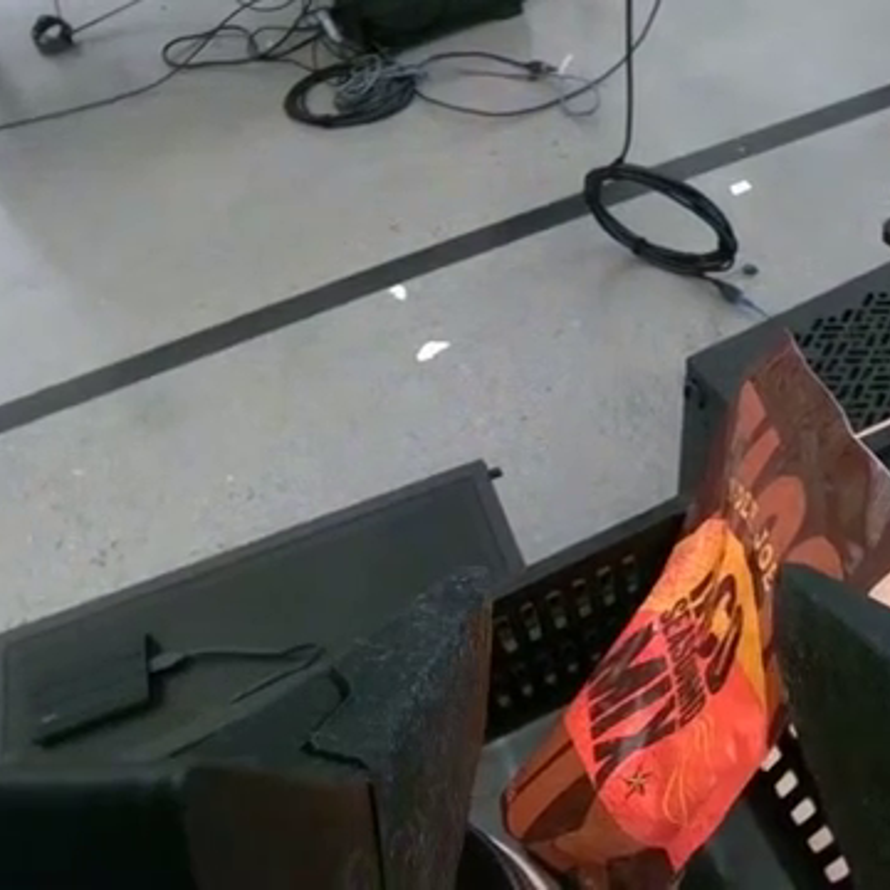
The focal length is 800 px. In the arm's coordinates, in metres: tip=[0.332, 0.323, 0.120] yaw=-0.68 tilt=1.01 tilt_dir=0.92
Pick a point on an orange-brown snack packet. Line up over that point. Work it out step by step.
Orange-brown snack packet: pixel (681, 656)
Where the gripper would land: (619, 745)
Gap right in the picture: about 0.014 m
Gap up in the picture: about 0.016 m
Picture right, in the arm's axes = (cos(yaw), sin(yaw)) = (cos(-0.68), sin(-0.68)) = (0.778, -0.629)
Picture up, in the arm's axes = (-sin(yaw), cos(yaw)) = (0.629, 0.778)
Move = gap right * picture right + gap up * picture up = 0.014 * (0.778, -0.629) + 0.016 * (0.629, 0.778) = (0.021, 0.004) m
New position = tip + move = (0.332, 0.323) + (0.021, 0.004) = (0.353, 0.327) m
Length of the move = sqrt(0.021^2 + 0.004^2) = 0.021 m
Lined up before the move (within 0.02 m)? 0.021 >= 0.02, so no
